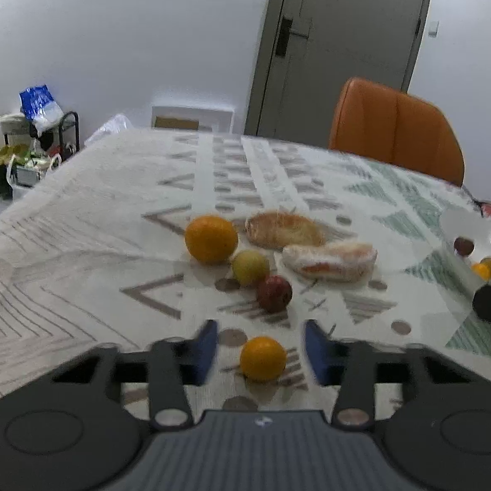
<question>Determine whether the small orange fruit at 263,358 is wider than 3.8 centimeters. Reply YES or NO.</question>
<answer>NO.</answer>
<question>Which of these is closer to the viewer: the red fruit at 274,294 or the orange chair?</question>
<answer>The red fruit.</answer>
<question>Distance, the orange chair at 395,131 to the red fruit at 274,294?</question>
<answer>About 78.8 centimeters.</answer>
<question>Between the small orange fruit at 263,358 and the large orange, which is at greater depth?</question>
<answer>The large orange.</answer>
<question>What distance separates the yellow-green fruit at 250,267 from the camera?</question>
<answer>About 20.7 centimeters.</answer>
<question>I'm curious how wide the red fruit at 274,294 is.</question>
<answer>About 2.5 centimeters.</answer>
